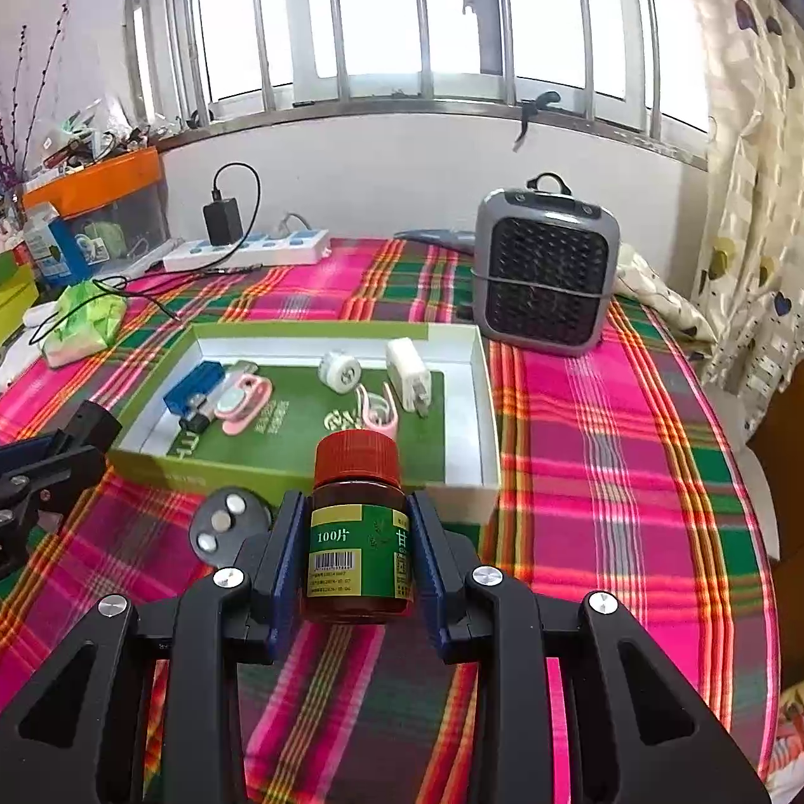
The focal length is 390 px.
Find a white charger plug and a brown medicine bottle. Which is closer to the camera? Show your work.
White charger plug: pixel (409, 373), depth ≈ 24.4 cm
Brown medicine bottle: pixel (358, 538), depth ≈ 9.7 cm
Depths: 9.7 < 24.4
Answer: brown medicine bottle
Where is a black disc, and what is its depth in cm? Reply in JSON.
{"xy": [227, 524], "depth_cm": 18.5}
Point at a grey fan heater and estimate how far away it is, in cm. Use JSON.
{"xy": [545, 276], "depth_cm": 26.0}
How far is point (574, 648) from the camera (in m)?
0.061
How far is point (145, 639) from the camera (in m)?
0.062
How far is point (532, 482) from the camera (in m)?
0.213
